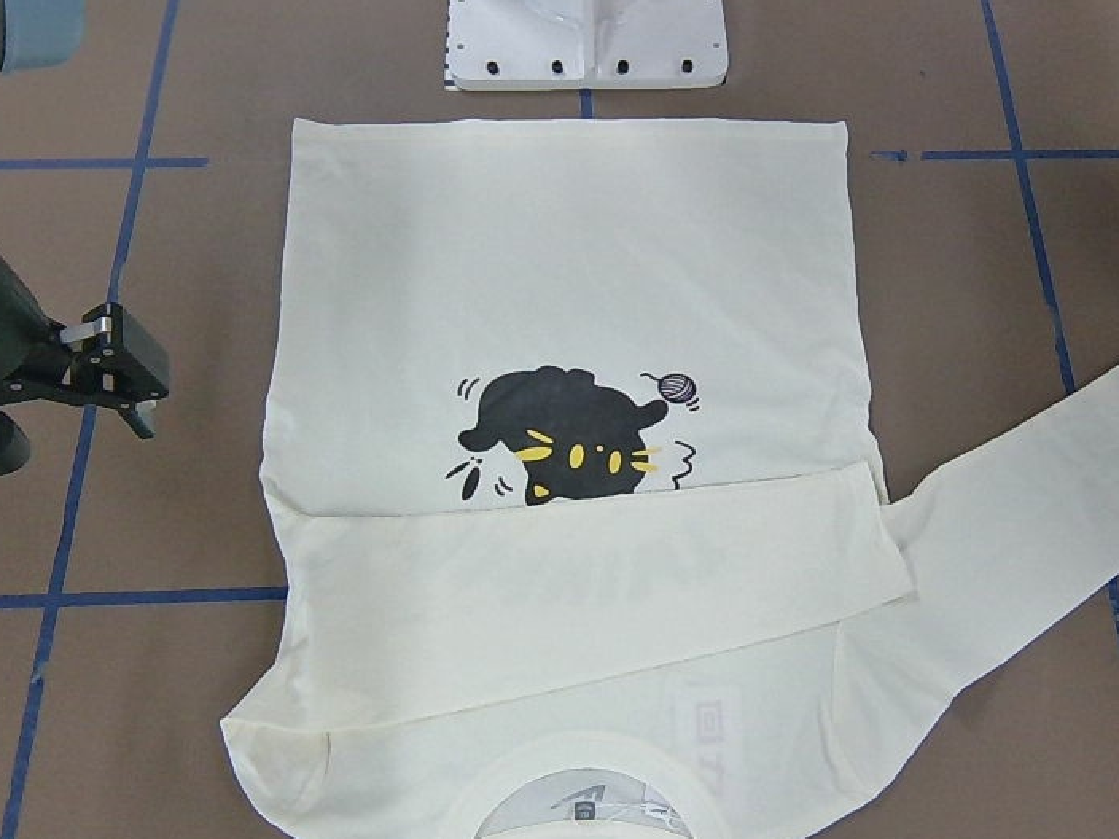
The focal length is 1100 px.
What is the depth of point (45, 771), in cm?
75.6
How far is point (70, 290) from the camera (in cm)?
92.0
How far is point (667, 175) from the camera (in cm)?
99.5
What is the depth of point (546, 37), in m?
1.037
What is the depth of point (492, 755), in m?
0.775
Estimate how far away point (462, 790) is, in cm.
76.3
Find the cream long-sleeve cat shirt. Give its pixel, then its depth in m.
(589, 532), 0.841 m
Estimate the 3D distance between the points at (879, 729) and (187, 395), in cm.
59.8
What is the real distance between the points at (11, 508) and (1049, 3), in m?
1.055
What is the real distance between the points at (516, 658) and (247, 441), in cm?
28.1
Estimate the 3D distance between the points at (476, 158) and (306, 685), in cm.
48.4
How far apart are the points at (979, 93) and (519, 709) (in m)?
0.718
